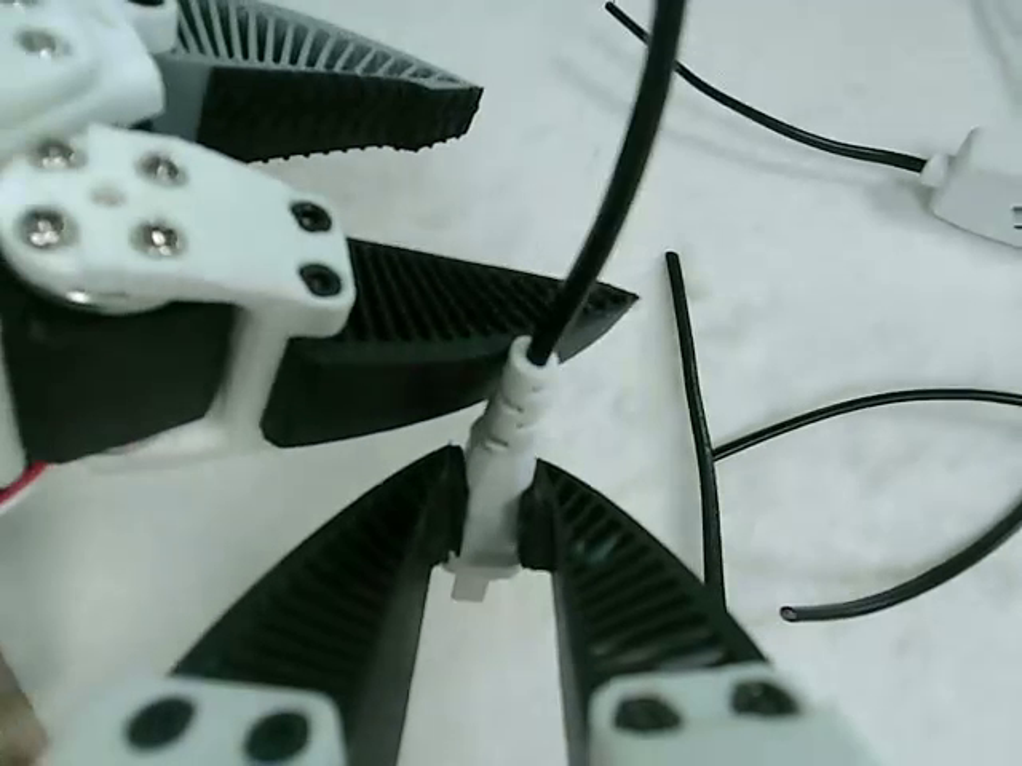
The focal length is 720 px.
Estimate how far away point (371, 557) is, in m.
0.104
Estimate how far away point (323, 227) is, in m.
0.094
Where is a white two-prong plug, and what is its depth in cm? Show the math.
Position in the image: (500, 439)
Opposite edges: (466, 462), (533, 476)
Size in pixels = √((533 - 466)² + (476 - 462)²) = 68 px
Real size ≈ 1.2 cm
Depth = focal length × real size / size in pixels = 720 × 1.2 / 68 = 12.7 cm
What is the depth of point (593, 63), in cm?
31.6
